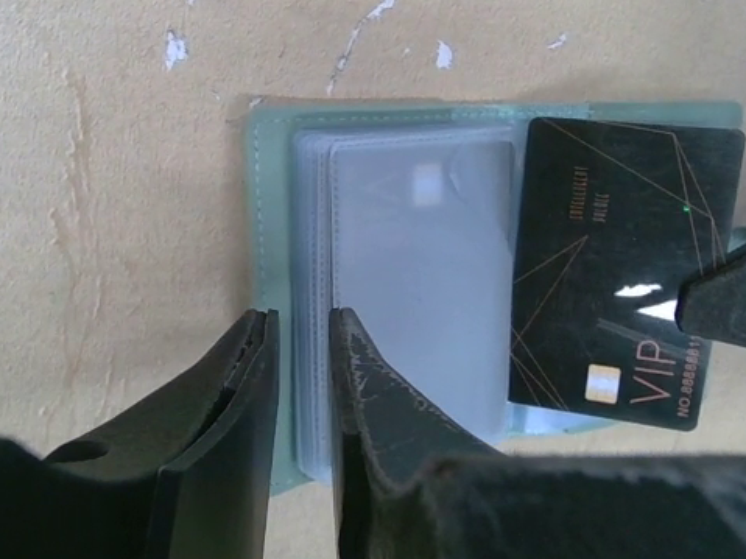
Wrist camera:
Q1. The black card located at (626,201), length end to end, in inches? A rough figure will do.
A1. ~3 in

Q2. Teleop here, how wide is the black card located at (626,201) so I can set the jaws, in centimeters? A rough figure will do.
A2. ~4 cm

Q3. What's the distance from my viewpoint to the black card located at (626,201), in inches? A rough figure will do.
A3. ~7 in

